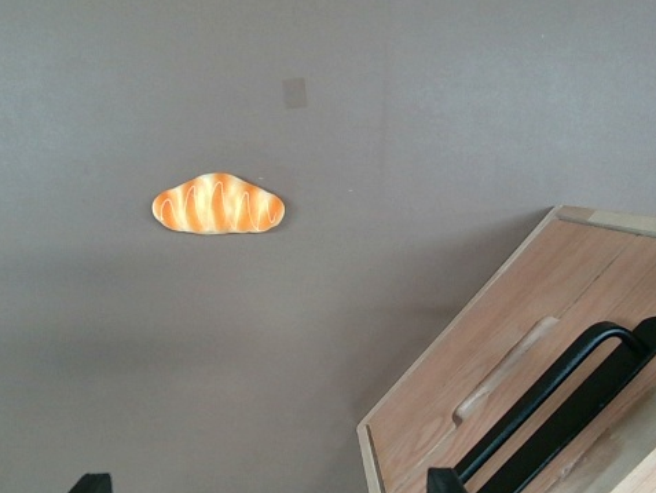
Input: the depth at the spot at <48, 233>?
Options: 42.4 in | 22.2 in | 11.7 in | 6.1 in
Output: 22.2 in
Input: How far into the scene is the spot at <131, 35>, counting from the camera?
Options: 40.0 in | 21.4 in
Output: 21.4 in
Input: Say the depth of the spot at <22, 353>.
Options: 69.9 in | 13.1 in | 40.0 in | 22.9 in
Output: 22.9 in
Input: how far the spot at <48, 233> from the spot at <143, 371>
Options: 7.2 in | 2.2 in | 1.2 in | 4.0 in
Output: 7.2 in
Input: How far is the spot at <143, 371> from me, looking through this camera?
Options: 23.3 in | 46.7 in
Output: 23.3 in
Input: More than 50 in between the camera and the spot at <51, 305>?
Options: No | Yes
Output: No
